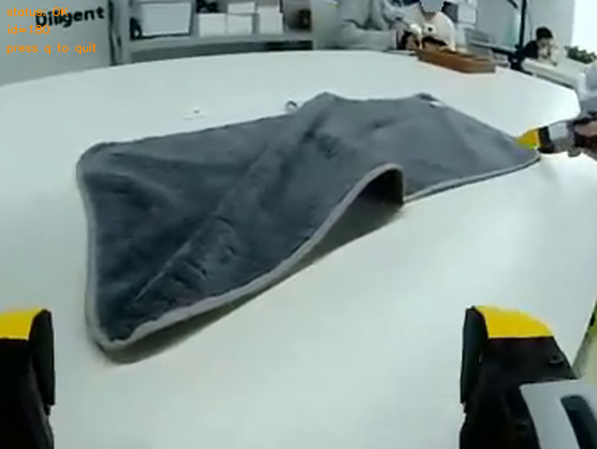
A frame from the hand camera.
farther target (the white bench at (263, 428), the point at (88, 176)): the point at (88, 176)
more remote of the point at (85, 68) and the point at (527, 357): the point at (85, 68)
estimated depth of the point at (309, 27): 2964 mm
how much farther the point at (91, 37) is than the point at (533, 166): 1532 mm
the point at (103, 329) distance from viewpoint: 182 mm
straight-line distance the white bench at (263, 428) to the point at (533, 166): 525 mm
